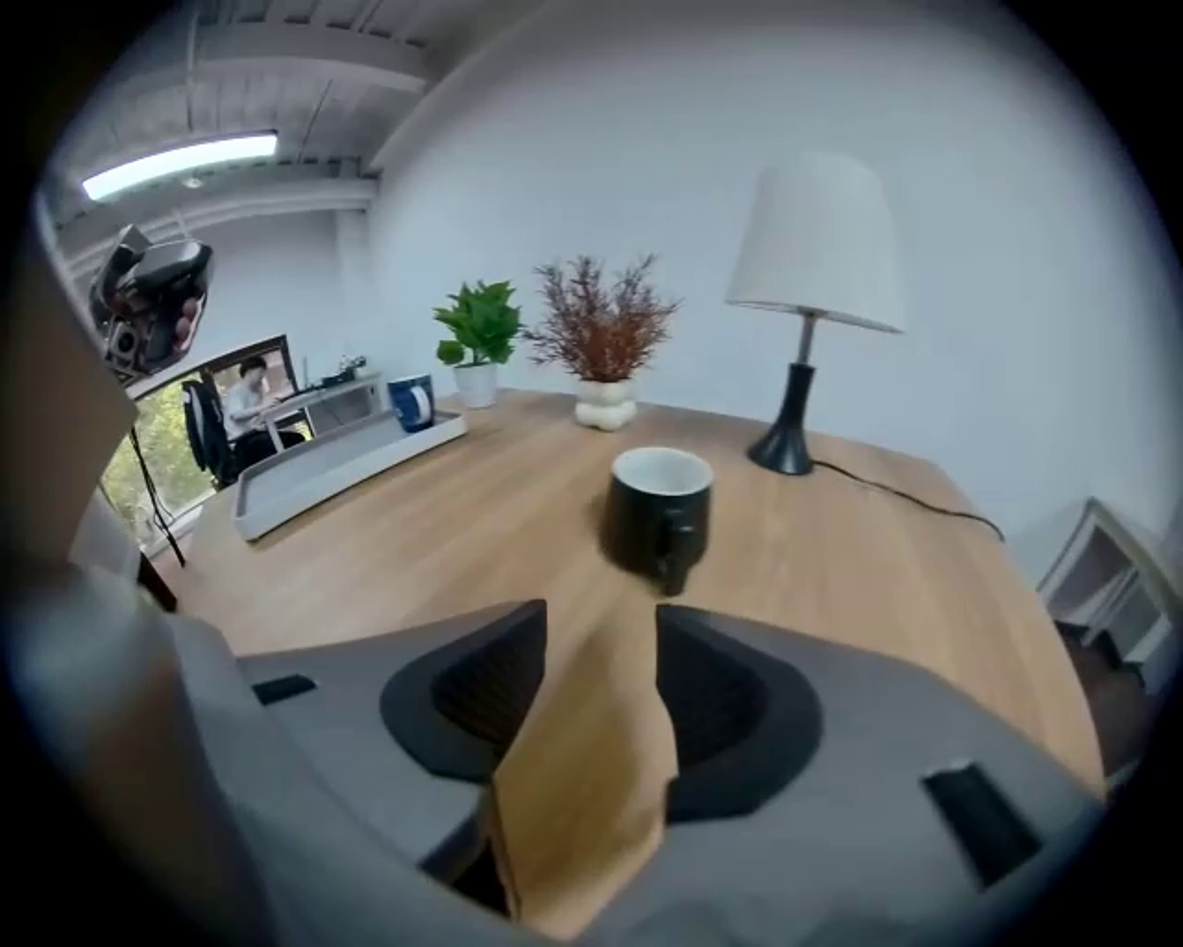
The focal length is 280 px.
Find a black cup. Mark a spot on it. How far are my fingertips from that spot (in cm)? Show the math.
Where the fingertips would meet: pixel (574, 599), depth ≈ 10.7 cm
Black cup: pixel (660, 509), depth ≈ 17.0 cm
Ahead = object depth - fingertip depth = 17.0 - 10.7 = 6.3 cm
Right of the fingertips ≈ 5.0 cm
Down from the fingertips ≈ -2.8 cm
Distance = √(ahead² + right² + down²) = √(6.3² + 5.0² + (-2.8)²) = 8.5 cm
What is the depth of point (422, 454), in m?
0.40
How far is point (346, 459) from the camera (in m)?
0.37
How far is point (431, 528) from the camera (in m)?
0.25
